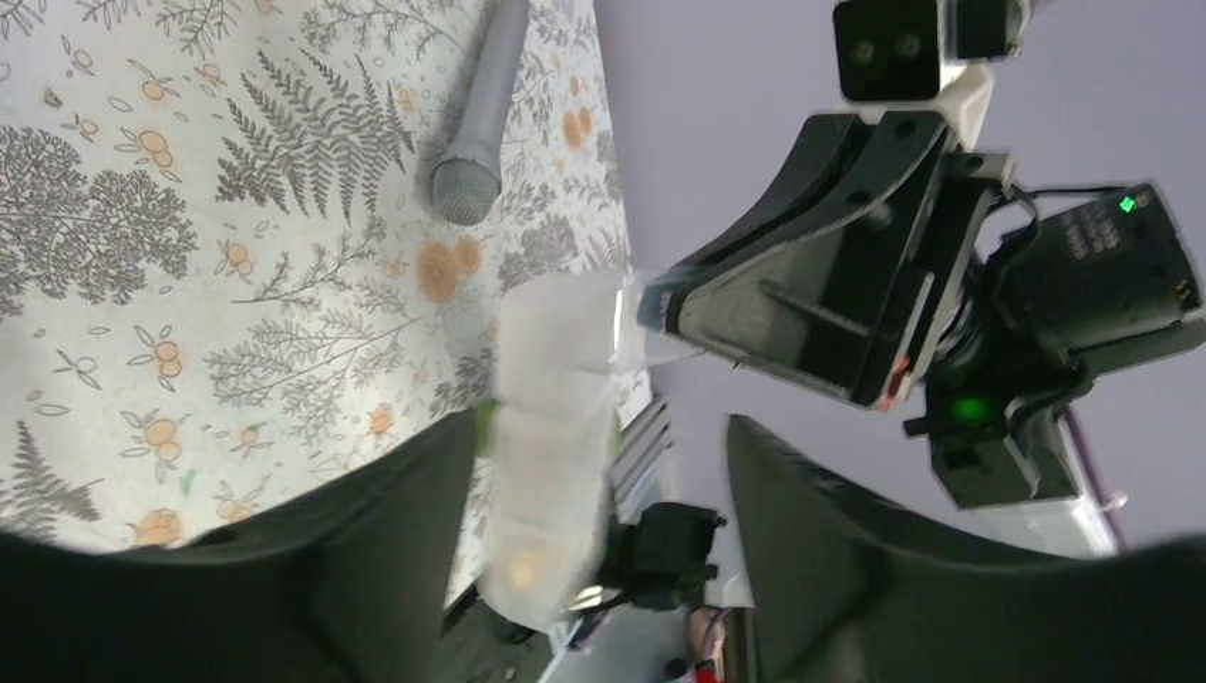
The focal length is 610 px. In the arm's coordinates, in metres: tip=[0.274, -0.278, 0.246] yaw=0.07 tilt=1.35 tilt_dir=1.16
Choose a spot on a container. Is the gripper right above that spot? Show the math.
Container: pixel (548, 427)
Going straight down, the gripper lands at: (564, 425)
Gap right in the picture ≈ -0.001 m
Gap up in the picture ≈ -0.001 m
Picture right, in the arm's axes = (cos(yaw), sin(yaw)) = (cos(0.07), sin(0.07)) = (0.998, 0.070)
Picture up, in the arm's axes = (-sin(yaw), cos(yaw)) = (-0.070, 0.998)
Move = gap right · picture right + gap up · picture up = -0.001 · (0.998, 0.070) + (-0.001) · (-0.070, 0.998) = (-0.001, -0.001) m
New position = tip + move = (0.274, -0.278) + (-0.001, -0.001) = (0.273, -0.279) m
Length of the move = √((-0.001)² + (-0.001)²) = 0.001 m
Lined up (within 0.02 m)? 0.001 < 0.02, so yes
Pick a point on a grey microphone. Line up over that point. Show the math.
Grey microphone: pixel (477, 127)
Going straight down, the gripper lands at: (564, 425)
Gap right in the picture ≈ 0.200 m (measured in the arm's xy plane; from this camera angle, the point appears left of the landing spot)
Gap up in the picture ≈ 0.231 m
Picture right, in the arm's axes = (cos(yaw), sin(yaw)) = (cos(0.07), sin(0.07)) = (0.998, 0.070)
Picture up, in the arm's axes = (-sin(yaw), cos(yaw)) = (-0.070, 0.998)
Move = gap right · picture right + gap up · picture up = 0.200 · (0.998, 0.070) + 0.231 · (-0.070, 0.998) = (0.183, 0.245) m
New position = tip + move = (0.274, -0.278) + (0.183, 0.245) = (0.457, -0.033) m
Length of the move = √(0.183² + 0.245²) = 0.306 m
Lined up already (within 0.02 m)? 0.306 ≥ 0.02, so no
